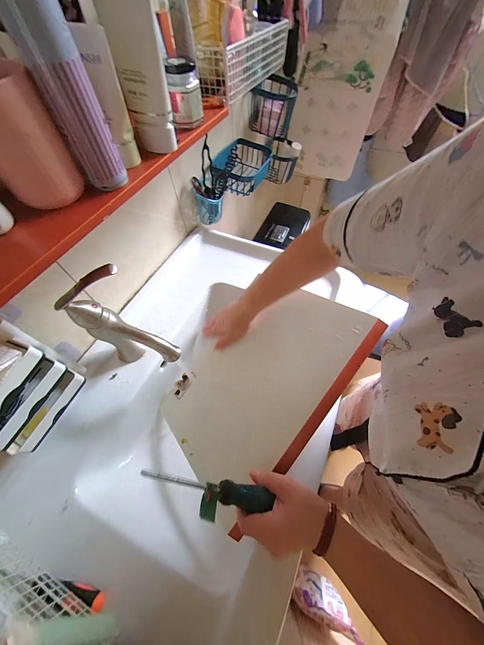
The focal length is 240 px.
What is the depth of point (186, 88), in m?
0.327
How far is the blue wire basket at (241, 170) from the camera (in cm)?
66.6
